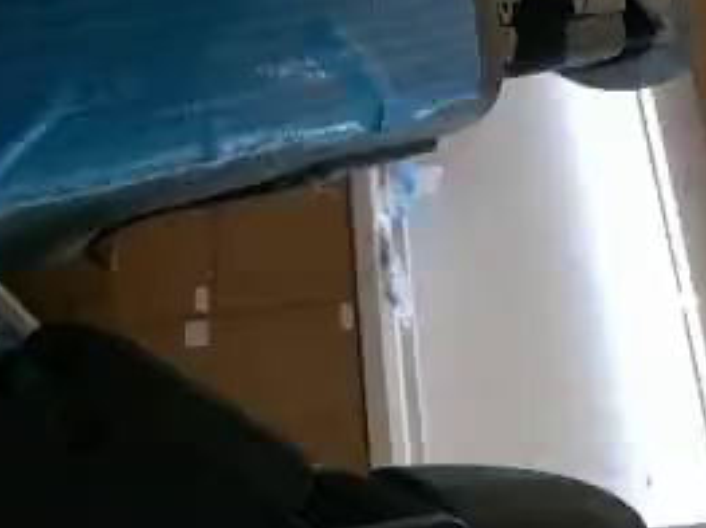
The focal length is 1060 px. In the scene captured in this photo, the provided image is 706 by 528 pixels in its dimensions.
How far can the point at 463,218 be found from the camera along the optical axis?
2316 millimetres

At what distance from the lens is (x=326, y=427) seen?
71.34 inches

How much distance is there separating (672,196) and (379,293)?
659 millimetres

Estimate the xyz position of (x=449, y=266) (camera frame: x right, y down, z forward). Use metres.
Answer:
(0.208, 0.007, 2.244)

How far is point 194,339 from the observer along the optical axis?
192.3 centimetres

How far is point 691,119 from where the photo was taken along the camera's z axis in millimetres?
2146

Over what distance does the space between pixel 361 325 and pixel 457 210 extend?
534 mm

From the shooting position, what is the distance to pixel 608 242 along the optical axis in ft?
7.319

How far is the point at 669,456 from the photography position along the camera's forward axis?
6.375 ft

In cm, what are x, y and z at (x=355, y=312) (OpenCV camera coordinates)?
(0.9, 8.9, 191.4)

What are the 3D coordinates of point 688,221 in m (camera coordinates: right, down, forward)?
(0.672, -0.088, 2.060)

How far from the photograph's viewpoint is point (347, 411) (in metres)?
1.826

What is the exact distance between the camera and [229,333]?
1.926m

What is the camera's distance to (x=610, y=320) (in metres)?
2.124

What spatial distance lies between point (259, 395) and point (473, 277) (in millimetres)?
590
